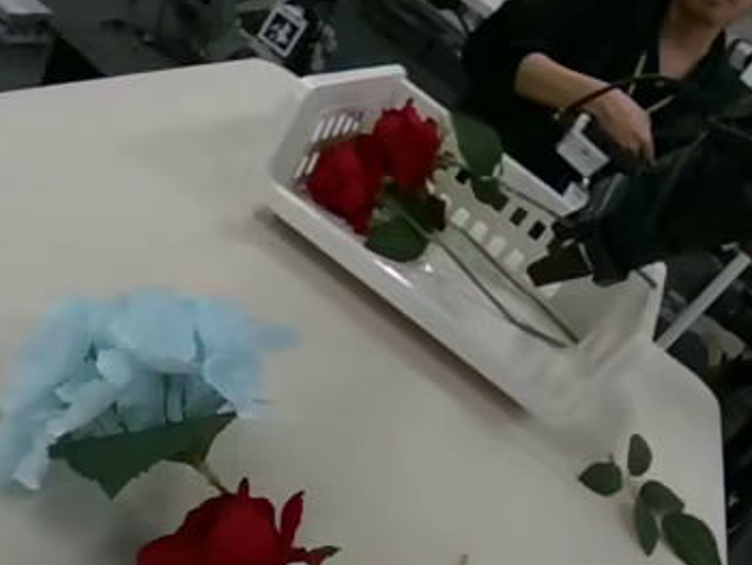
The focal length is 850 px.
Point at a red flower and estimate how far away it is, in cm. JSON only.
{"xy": [349, 179], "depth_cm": 77.8}
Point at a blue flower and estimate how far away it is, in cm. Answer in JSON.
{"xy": [138, 361], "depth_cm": 37.0}
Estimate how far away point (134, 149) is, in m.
0.720
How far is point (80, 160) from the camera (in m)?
0.661
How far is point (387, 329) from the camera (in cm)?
72.0
